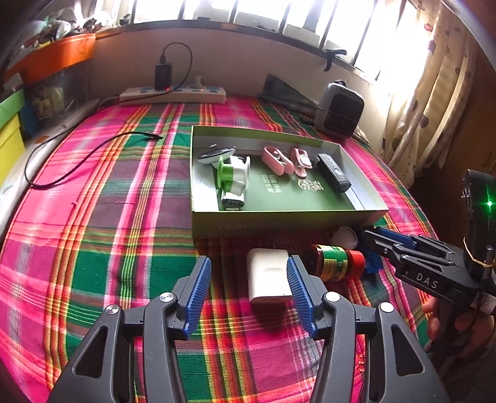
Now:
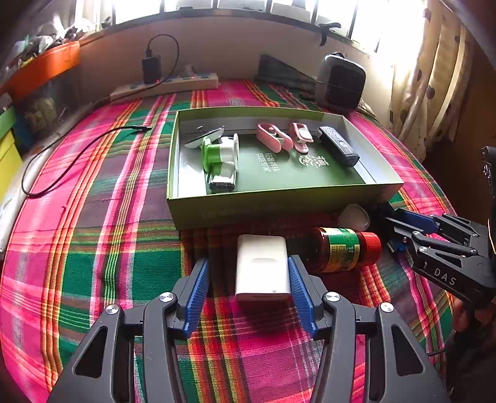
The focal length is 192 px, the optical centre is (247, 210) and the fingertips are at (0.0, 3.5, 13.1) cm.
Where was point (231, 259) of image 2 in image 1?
[241, 267]
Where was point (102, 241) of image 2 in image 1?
[118, 242]
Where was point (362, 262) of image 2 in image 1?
[349, 275]
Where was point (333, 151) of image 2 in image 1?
[328, 177]
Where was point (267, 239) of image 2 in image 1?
[274, 251]
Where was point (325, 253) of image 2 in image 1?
[320, 265]
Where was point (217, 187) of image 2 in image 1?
[229, 203]
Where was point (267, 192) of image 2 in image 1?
[276, 213]
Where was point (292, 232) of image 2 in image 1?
[292, 246]
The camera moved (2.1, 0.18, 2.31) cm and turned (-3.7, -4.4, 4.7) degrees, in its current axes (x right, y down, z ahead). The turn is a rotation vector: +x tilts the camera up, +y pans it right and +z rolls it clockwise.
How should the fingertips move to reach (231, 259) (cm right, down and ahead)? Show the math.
Same point in image 1: (241, 267)
Lens distortion: small
With the camera's turn undone = (241, 267) rotated by (3.7, 4.4, -4.7) degrees = (260, 254)
Disparity in x = 260 - 231 = 29 px
Pixels from centre = 260 - 247 = 13 px
Depth = (focal length * move right - pixels from centre * move ahead) / disparity = (192 * 2.1 - 13 * 2.31) / 29 = (403.2 - 30.03) / 29 = 373.17 / 29 = 12.9 cm
Right of the camera = (x - centre x) * depth / focal length = (231 - 247) * 12.9 / 192 = -1.1 cm
Down from the camera = (y - centre y) * depth / focal length = (259 - 210) * 12.9 / 192 = 3.3 cm
Offset = (right, down, depth) - fingertips = (-1.1, 3.3, 12.9) - (0.0, 3.5, 13.1) = (-1.1, -0.2, -0.2) cm
Between the fingers? yes
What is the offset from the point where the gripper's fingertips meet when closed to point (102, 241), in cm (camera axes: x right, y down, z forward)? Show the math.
Same point in image 1: (118, 242)
Lens distortion: too large to triangulate
Estimated depth ~ 12.5 cm
Right of the camera ~ -12.1 cm
Down from the camera ~ 2.5 cm
Offset = (right, down, depth) - fingertips = (-12.1, 2.5, 12.5) - (0.0, 3.5, 13.1) = (-12.1, -1.0, -0.6) cm
Between the fingers? no
